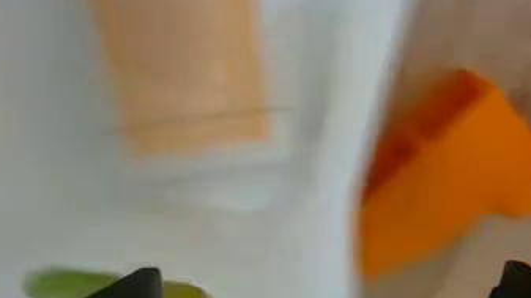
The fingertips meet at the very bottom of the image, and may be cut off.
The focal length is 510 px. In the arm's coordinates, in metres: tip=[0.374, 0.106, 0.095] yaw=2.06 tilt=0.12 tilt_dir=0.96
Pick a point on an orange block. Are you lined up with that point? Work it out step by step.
Orange block: at (451, 169)
Where the gripper would land: (298, 149)
Gap right in the image ≈ 0.056 m
Gap up in the image ≈ -0.007 m
Image right, in the arm's axes = (cos(yaw), sin(yaw)) = (cos(2.06), sin(2.06)) = (-0.470, 0.883)
Image up, in the arm's axes = (-sin(yaw), cos(yaw)) = (-0.883, -0.470)
Move = gap right × image right + gap up × image up = 0.056 × (-0.470, 0.883) + (-0.007) × (-0.883, -0.470) = (-0.020, 0.053) m
Target = tip + move = (0.374, 0.106) + (-0.020, 0.053) = (0.354, 0.159) m
Distance to move = √((-0.020)² + 0.053²) = 0.057 m
Lined up (within 0.02 m)? 0.057 ≥ 0.02, so no
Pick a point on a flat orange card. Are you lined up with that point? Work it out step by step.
Flat orange card: at (175, 35)
Where the gripper would land: (298, 149)
Gap right in the image ≈ -0.041 m
Gap up in the image ≈ 0.040 m
Image right, in the arm's axes = (cos(yaw), sin(yaw)) = (cos(2.06), sin(2.06)) = (-0.470, 0.883)
Image up, in the arm's axes = (-sin(yaw), cos(yaw)) = (-0.883, -0.470)
Move = gap right × image right + gap up × image up = -0.041 × (-0.470, 0.883) + 0.040 × (-0.883, -0.470) = (-0.016, -0.055) m
Target = tip + move = (0.374, 0.106) + (-0.016, -0.055) = (0.358, 0.051) m
Distance to move = √((-0.016)² + (-0.055)²) = 0.057 m
Lined up (within 0.02 m)? 0.057 ≥ 0.02, so no
